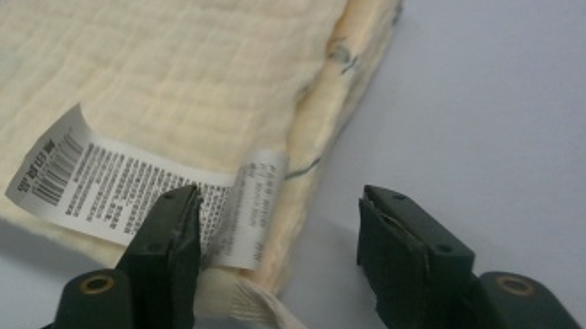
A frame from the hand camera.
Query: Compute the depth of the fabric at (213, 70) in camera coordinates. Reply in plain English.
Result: By my estimate, the fabric at (213, 70) is 0.158 m from the camera.
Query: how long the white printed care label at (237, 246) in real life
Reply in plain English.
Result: From one end to the other, the white printed care label at (237, 246) is roughly 0.032 m.
